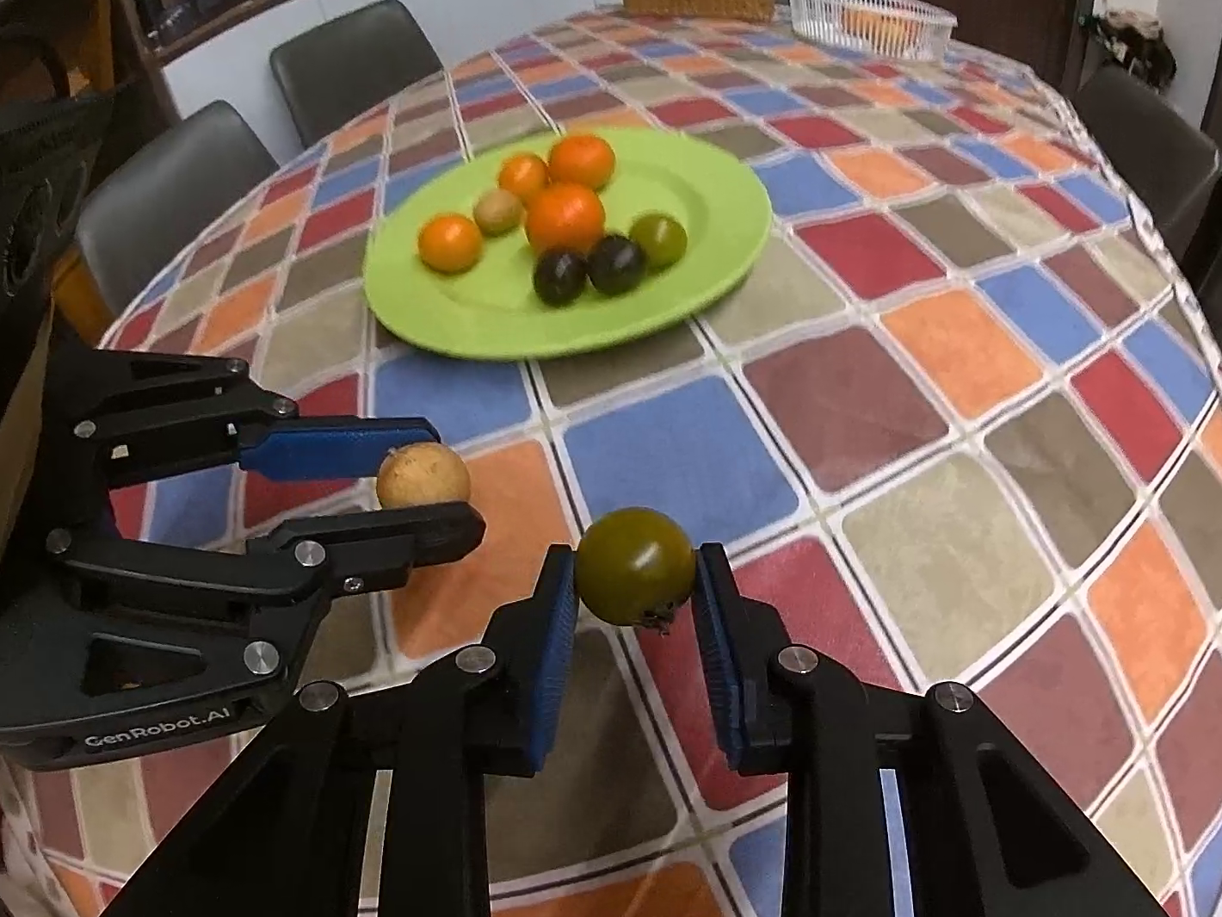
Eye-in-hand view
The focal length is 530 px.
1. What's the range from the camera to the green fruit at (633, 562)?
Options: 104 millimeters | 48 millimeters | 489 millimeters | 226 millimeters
104 millimeters
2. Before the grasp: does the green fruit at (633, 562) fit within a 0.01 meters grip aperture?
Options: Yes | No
No
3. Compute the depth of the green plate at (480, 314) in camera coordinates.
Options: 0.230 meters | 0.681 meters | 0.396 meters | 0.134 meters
0.230 meters
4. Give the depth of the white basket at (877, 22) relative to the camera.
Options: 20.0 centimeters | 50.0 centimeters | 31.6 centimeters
50.0 centimeters
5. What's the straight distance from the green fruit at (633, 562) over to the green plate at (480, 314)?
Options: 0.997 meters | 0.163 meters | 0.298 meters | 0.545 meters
0.163 meters
